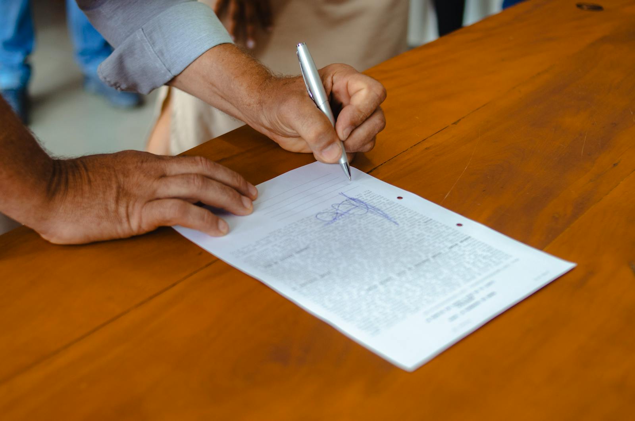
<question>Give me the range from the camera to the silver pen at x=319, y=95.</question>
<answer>833 mm</answer>
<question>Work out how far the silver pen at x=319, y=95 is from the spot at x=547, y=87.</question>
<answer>303 mm</answer>
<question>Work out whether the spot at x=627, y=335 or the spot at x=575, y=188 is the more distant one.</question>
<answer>The spot at x=575, y=188</answer>
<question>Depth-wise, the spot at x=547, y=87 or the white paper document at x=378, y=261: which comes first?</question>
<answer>The white paper document at x=378, y=261</answer>
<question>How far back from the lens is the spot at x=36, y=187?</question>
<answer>738 mm</answer>
